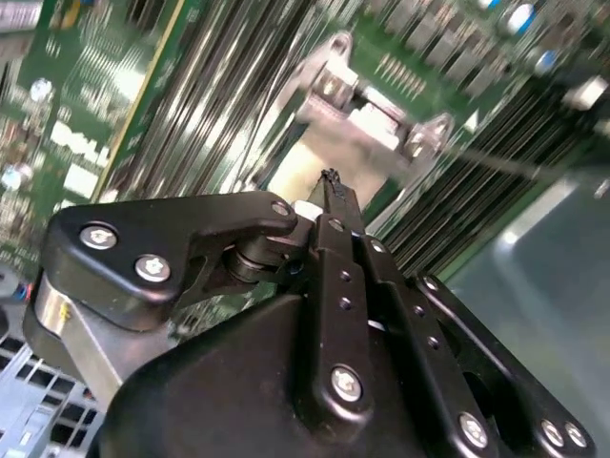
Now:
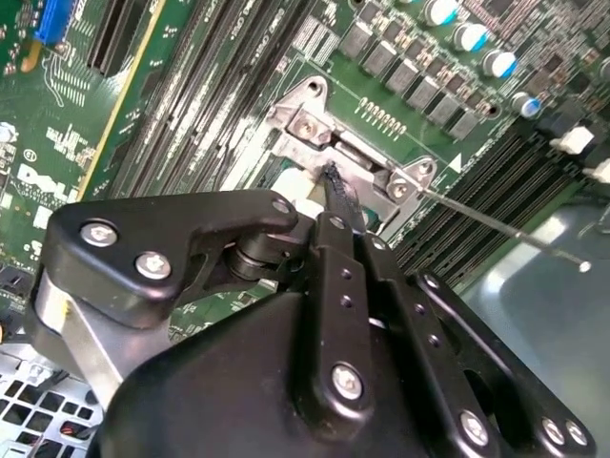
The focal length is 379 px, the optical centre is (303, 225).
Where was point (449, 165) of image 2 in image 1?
[465, 123]
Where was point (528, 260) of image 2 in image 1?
[542, 218]
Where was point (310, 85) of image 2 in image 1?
[334, 43]
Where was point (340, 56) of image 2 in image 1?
[363, 15]
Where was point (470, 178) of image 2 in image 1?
[485, 136]
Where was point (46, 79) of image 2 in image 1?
[83, 36]
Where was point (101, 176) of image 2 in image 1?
[136, 128]
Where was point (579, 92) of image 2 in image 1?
[591, 50]
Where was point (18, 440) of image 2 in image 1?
[43, 402]
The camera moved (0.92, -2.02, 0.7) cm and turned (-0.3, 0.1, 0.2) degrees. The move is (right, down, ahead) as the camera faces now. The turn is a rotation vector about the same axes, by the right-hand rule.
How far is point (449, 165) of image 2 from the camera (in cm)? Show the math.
Match in image 1: (465, 123)
Lens distortion: small
With the camera's turn undone = (465, 123) rotated by (0.3, -0.1, -0.2) degrees = (464, 120)
Parallax in y = 120 - 165 = -45 px
Pixels from centre = 120 - 225 = -105 px
Depth = (focal length · move down - pixels from centre · move ahead) / parallax = (379 · (-2.02) - (-105) · 0.7) / (-45) = (-765.58 - (-73.5)) / (-45) = -692.08 / (-45) = 15.4 cm
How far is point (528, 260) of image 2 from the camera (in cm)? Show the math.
Match in image 1: (542, 218)
Lens distortion: small
With the camera's turn undone = (542, 218) rotated by (0.3, -0.1, -0.2) degrees = (541, 215)
Parallax in y = 215 - 260 = -45 px
Pixels from centre = 215 - 225 = -10 px
Depth = (focal length · move down - pixels from centre · move ahead) / parallax = (379 · (-2.02) - (-10) · 0.7) / (-45) = (-765.58 - (-7)) / (-45) = -758.58 / (-45) = 16.9 cm
